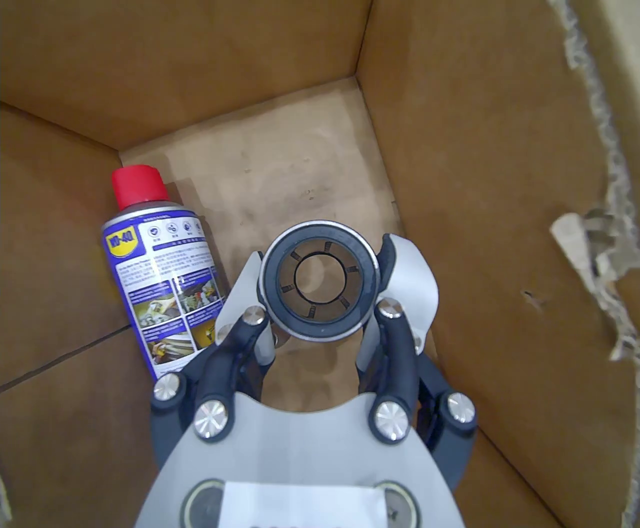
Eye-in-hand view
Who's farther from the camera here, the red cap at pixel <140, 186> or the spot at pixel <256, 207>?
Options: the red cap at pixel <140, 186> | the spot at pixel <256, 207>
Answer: the spot at pixel <256, 207>
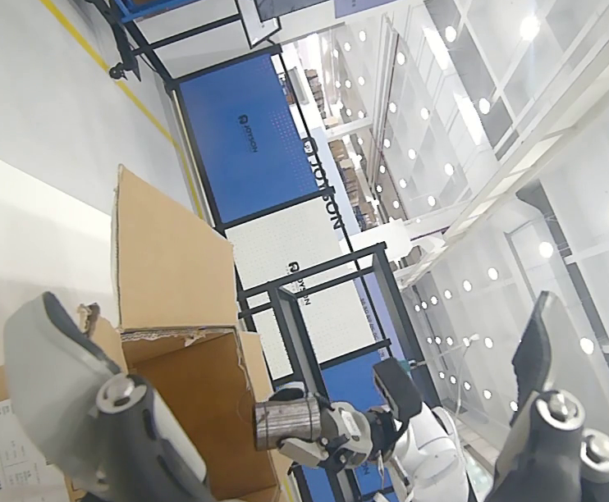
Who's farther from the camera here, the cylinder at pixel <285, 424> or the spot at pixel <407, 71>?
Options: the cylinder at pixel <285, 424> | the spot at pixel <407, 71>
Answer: the spot at pixel <407, 71>
